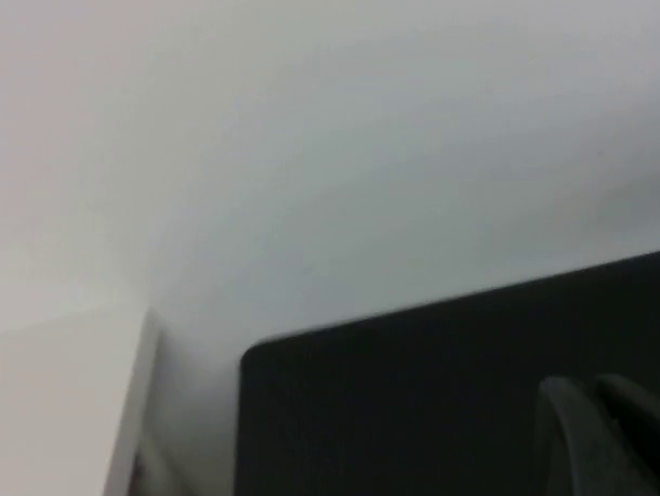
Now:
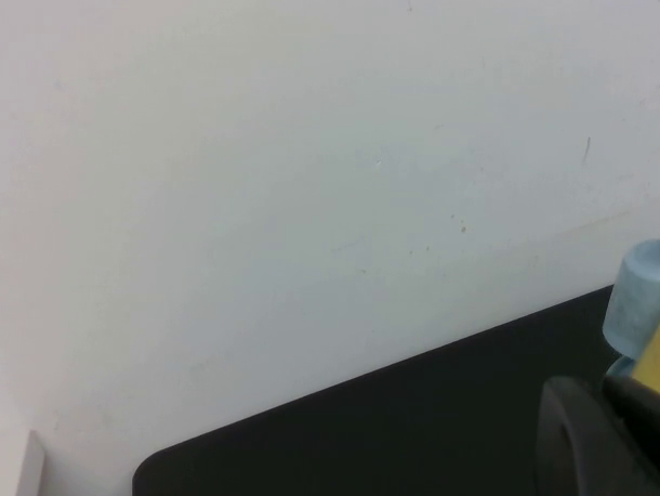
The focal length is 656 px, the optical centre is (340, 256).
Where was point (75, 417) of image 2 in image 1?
[189, 298]
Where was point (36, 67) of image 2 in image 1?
out of view
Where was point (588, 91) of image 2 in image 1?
out of view
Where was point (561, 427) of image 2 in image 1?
on the gripper
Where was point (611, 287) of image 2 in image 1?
out of view
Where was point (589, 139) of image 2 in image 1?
out of view
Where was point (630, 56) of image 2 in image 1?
out of view
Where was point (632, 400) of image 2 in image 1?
on the gripper
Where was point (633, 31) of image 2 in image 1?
out of view
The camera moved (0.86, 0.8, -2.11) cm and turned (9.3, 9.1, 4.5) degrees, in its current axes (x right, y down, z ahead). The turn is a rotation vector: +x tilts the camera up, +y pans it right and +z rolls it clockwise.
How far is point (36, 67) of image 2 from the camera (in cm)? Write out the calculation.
Match in image 1: out of view, so can't triangulate
Depth ≈ 50.2 cm
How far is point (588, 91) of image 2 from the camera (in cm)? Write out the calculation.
Match in image 1: out of view, so can't triangulate
Depth ≈ 65.3 cm
